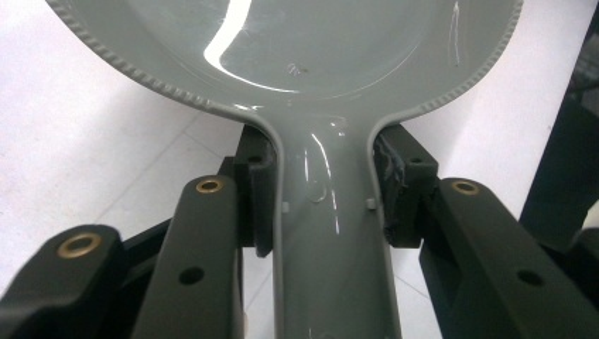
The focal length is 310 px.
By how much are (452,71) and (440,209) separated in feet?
0.18

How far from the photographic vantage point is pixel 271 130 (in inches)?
3.52

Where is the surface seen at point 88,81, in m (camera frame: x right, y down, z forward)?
(-0.133, -0.056, 0.192)

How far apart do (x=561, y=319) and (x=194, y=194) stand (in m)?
0.07

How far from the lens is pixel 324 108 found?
10.3 centimetres

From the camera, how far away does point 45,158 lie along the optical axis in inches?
6.73

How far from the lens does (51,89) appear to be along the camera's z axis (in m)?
0.19

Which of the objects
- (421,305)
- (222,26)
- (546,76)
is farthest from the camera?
(546,76)

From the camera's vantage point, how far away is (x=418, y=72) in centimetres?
10.9

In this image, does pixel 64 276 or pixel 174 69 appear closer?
pixel 64 276

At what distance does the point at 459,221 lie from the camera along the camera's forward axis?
0.214ft

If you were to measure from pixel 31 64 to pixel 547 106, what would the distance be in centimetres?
34.8

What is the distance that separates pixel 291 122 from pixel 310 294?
51mm

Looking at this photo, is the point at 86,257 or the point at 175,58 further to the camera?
the point at 175,58

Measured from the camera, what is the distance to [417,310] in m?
0.16

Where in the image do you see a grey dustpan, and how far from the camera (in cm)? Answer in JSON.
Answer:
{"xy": [318, 48], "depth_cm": 11.5}

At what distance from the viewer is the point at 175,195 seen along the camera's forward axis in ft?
0.56

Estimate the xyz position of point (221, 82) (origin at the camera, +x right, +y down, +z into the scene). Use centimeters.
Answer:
(-2.7, -3.0, 10.5)
